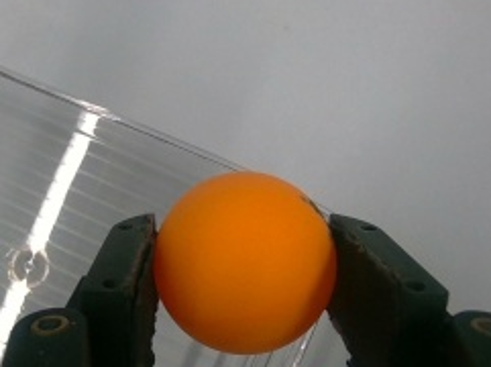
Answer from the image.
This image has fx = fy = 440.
Question: Not the length, the width: how wide is the orange ball? Tell me briefly.
Answer: About 1.4 inches across.

